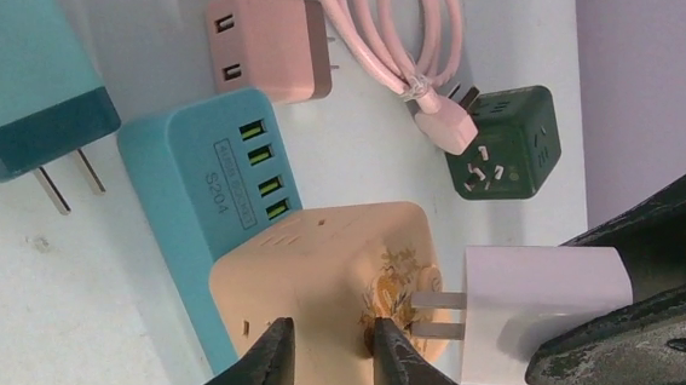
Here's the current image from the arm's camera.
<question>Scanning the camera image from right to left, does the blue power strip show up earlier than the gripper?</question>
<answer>no</answer>
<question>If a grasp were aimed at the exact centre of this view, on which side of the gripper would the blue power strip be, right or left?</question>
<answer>left</answer>
